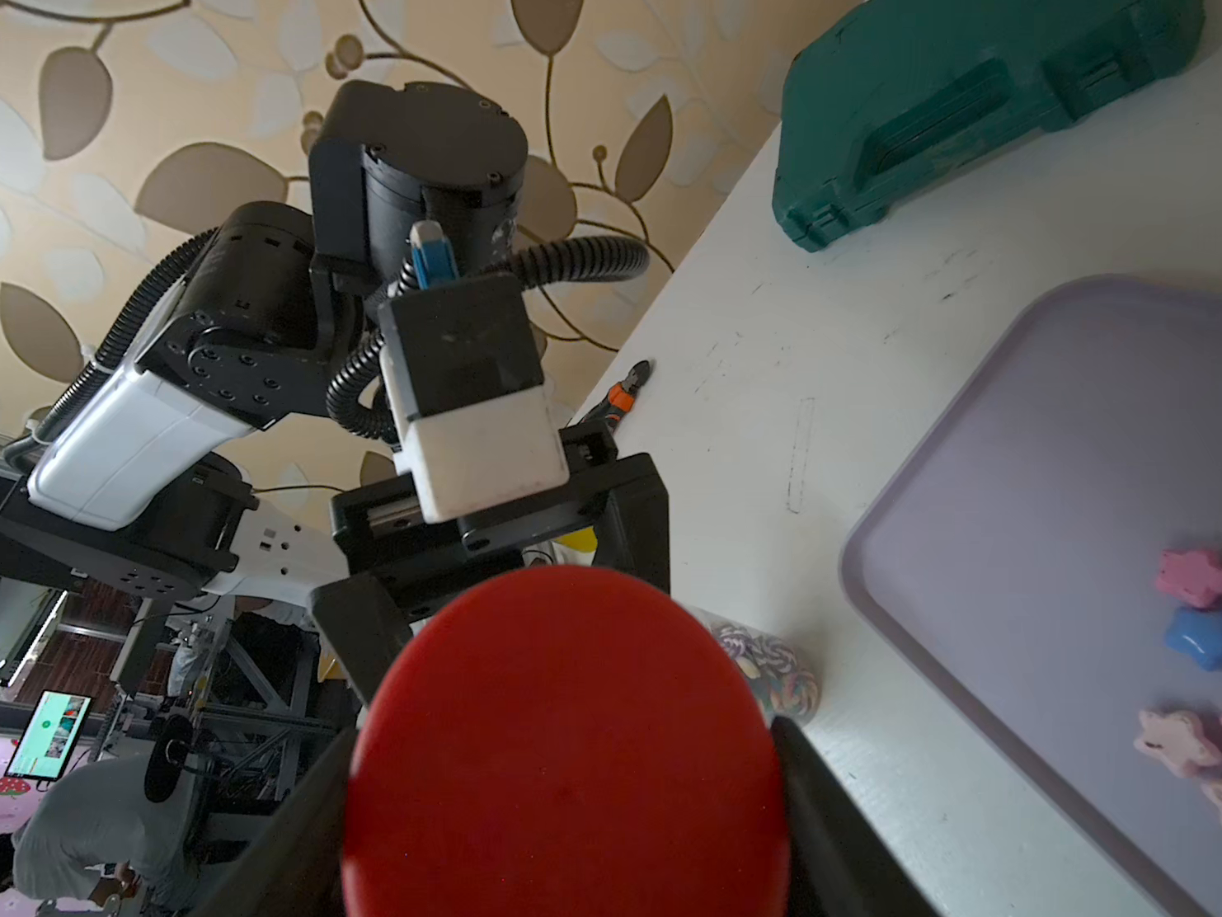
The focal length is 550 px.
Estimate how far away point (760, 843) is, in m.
0.081
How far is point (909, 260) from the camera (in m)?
0.411
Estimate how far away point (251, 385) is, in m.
0.248
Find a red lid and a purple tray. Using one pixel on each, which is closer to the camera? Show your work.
Red lid: pixel (568, 800), depth ≈ 8.3 cm
Purple tray: pixel (1106, 446), depth ≈ 27.9 cm
Depths: 8.3 < 27.9
Closer to the camera: red lid
